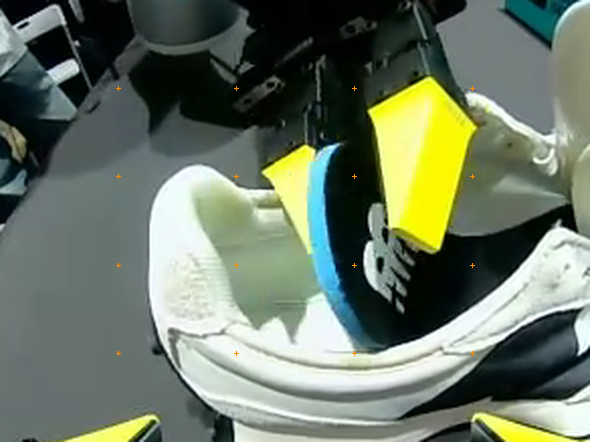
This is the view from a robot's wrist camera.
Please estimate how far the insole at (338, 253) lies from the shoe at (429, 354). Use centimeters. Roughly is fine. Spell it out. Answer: Four centimetres
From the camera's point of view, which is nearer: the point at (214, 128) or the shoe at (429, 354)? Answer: The shoe at (429, 354)
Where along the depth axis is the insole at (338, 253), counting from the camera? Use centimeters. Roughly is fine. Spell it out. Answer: Ten centimetres
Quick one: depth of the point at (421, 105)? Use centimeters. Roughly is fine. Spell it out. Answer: Eleven centimetres
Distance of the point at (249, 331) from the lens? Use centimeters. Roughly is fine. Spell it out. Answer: Eleven centimetres
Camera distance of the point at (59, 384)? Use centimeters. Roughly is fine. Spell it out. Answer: Twenty-one centimetres
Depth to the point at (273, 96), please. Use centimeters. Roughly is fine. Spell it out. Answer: Seventeen centimetres
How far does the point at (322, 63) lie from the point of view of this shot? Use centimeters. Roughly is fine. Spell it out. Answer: Sixteen centimetres
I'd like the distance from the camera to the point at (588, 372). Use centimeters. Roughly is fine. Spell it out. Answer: Thirteen centimetres
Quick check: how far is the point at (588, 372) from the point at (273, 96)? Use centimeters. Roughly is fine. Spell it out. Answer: Seventeen centimetres
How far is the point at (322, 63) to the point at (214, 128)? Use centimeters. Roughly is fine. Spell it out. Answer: Twenty-four centimetres
